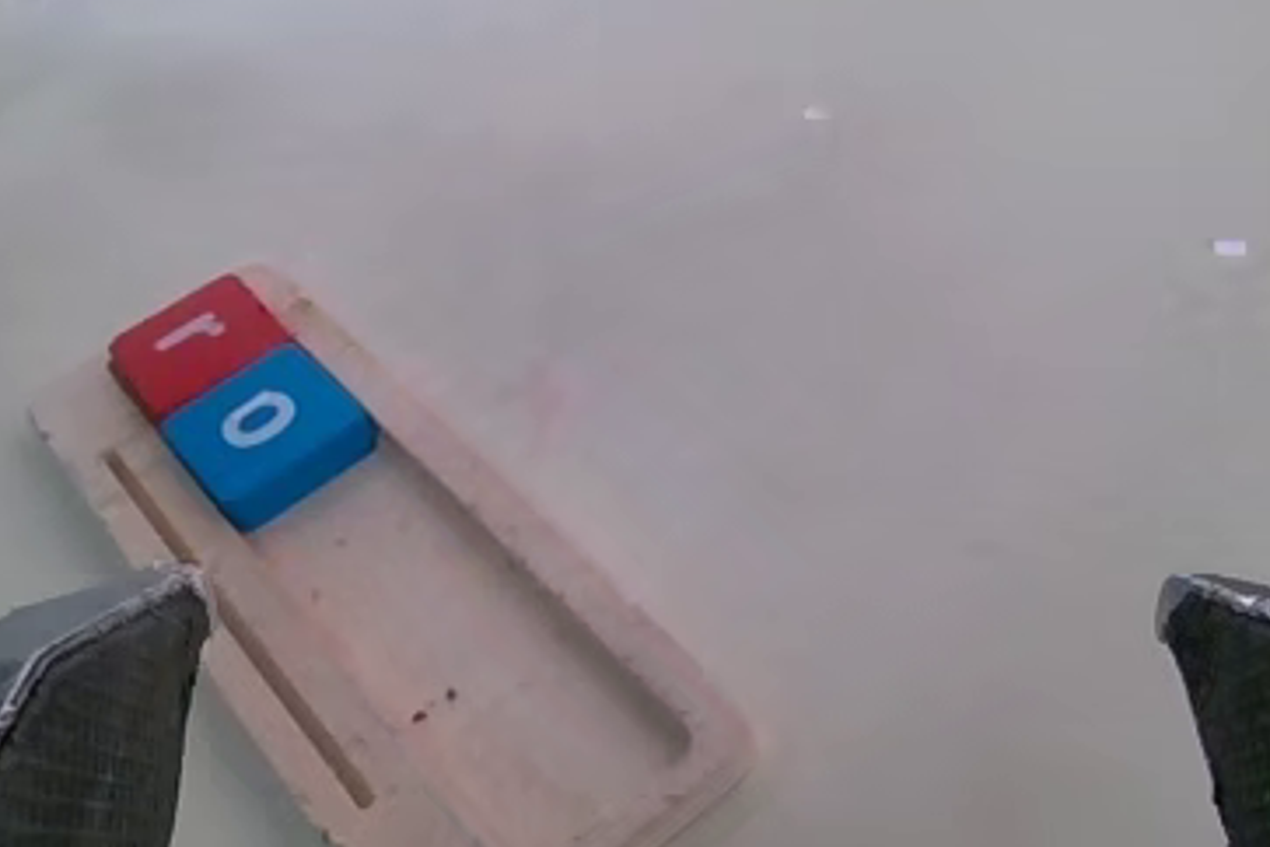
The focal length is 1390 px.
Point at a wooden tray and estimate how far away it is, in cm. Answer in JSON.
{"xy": [467, 708], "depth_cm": 22.4}
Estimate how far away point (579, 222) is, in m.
0.299
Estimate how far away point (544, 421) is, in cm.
26.3
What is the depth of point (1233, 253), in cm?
24.8
